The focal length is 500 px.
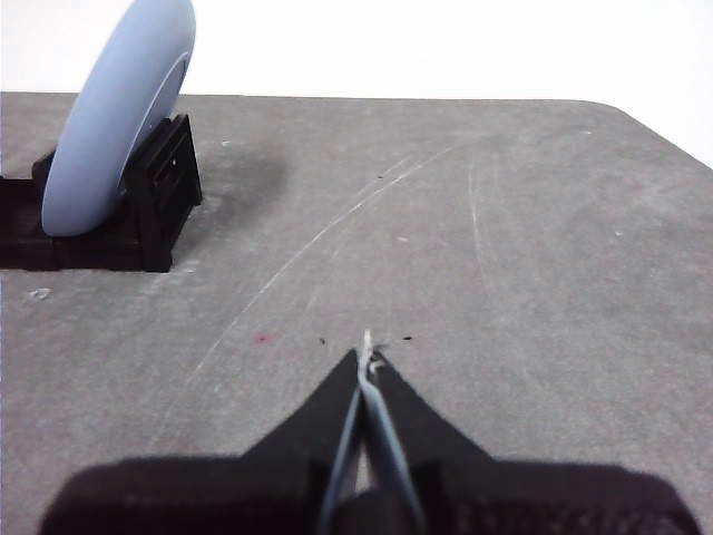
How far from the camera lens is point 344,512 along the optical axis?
0.10 metres

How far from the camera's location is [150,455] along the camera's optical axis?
23.8 centimetres

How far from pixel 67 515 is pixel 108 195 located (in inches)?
11.84

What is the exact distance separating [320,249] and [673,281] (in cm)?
26.5

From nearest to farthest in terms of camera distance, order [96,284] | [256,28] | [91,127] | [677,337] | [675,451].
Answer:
[675,451]
[91,127]
[677,337]
[96,284]
[256,28]

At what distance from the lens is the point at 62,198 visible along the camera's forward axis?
0.966 feet

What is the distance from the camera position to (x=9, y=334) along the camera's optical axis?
0.30m

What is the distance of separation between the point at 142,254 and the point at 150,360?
9.8 cm

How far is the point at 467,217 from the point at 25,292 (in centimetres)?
34.1

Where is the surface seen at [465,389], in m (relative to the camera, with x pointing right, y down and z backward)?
(0.055, 0.069, -0.279)

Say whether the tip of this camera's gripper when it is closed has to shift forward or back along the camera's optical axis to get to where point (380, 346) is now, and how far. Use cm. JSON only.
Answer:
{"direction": "forward", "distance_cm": 17.2}

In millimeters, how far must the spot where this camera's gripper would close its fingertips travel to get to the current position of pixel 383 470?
42

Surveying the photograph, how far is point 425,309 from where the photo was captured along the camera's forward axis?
336 millimetres

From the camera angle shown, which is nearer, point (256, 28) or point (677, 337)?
point (677, 337)

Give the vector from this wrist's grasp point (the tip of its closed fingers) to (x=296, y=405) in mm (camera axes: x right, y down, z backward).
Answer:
(-36, 48, -132)

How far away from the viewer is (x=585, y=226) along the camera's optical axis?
0.44m

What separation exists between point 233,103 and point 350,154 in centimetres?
24.2

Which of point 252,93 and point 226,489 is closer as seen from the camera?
point 226,489

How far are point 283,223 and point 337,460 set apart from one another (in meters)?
0.36

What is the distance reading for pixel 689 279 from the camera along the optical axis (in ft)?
1.23

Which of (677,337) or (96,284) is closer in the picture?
(677,337)

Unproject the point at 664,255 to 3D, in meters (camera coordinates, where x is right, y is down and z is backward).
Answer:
(0.237, -0.008, -0.401)

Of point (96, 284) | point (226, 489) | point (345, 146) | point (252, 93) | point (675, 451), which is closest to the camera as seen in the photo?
point (226, 489)

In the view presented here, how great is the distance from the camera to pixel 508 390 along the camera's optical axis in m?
0.28

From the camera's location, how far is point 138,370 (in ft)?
0.92

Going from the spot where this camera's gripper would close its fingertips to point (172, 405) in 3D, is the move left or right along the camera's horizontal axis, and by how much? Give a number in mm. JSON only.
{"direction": "left", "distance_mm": 101}

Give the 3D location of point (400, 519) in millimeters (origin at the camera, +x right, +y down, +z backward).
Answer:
(6, 41, -82)
